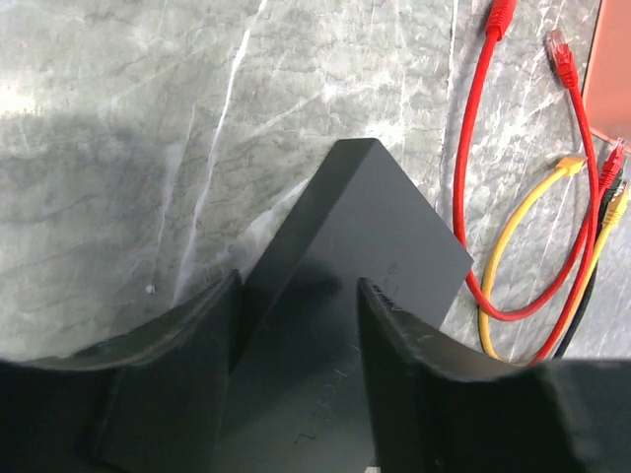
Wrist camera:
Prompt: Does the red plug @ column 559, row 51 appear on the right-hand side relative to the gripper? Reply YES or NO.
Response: YES.

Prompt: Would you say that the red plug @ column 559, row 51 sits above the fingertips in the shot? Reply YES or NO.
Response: YES.

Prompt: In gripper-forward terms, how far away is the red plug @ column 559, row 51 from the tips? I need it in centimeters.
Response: 18.9

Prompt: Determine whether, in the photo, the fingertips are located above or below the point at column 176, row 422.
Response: Above.

